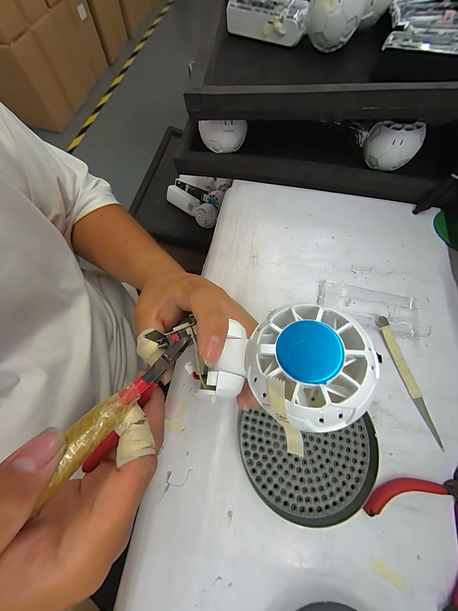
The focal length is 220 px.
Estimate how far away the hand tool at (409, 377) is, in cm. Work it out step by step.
Opposite edges: (379, 316), (440, 448)
Real size across the view ≈ 14.5 cm
Size in the image = √((440 − 379)² + (448 − 316)²) = 145 px
Depth = focal length × real size / size in the image = 220 × 14.5 / 145 = 22.0 cm
